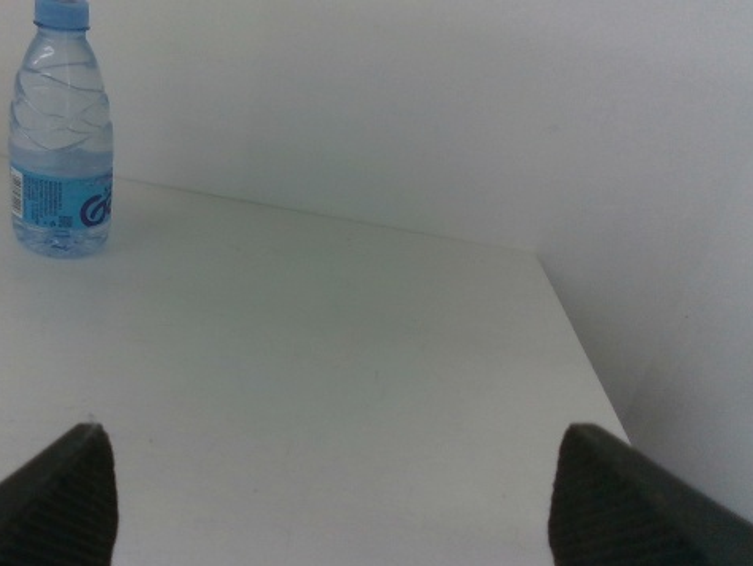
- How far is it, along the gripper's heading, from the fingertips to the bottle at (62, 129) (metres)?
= 0.366
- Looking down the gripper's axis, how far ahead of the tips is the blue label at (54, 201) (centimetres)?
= 37.0
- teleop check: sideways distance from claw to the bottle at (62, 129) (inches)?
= left: 6.2
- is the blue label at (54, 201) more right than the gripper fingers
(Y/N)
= N
